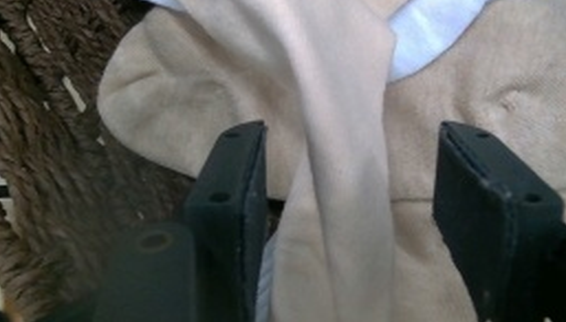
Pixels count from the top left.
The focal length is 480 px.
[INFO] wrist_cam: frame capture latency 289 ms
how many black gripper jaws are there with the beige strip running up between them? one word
Two
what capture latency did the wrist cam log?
The wrist cam logged a capture latency of 289 ms.
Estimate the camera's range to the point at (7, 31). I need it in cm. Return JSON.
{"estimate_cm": 18.1}
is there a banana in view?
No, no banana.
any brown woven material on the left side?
Yes, on the left.
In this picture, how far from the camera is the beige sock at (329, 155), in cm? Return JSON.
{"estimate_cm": 9.0}
